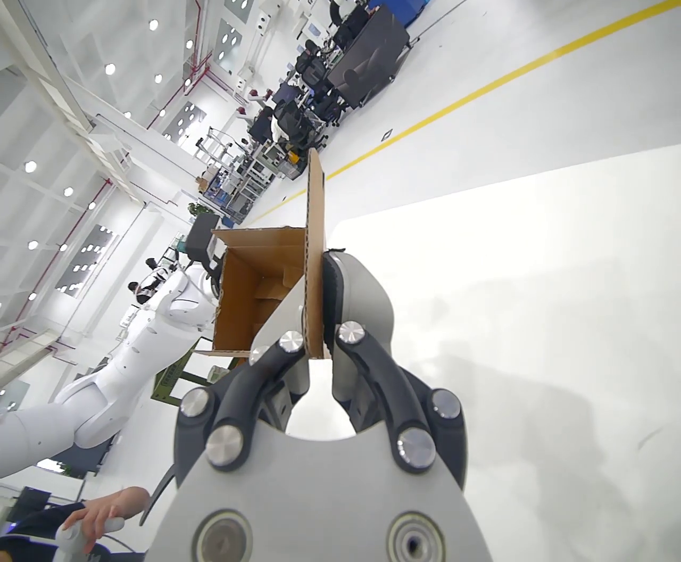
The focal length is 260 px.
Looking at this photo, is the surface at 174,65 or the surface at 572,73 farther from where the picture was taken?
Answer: The farther one is the surface at 174,65.
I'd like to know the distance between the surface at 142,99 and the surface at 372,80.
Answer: It comes to 4.77 metres.
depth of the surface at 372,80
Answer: Close to 2.87 metres.
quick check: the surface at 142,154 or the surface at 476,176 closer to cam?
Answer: The surface at 476,176, I think.
